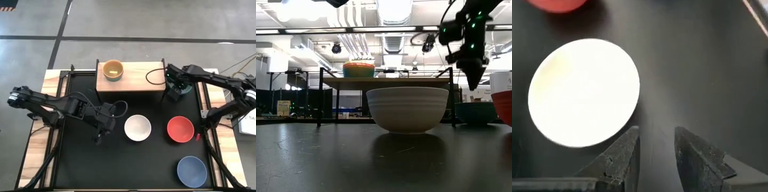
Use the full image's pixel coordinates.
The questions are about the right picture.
Looking down the gripper's axis, how far ahead of the tips is the white bowl located at (583, 93)? A rough figure will do. Tell me briefly.
That'd be 7 inches.
Horizontal alignment with the white bowl located at (583, 93) requires moving which way, left or right? Tell me briefly.
Looks like left.
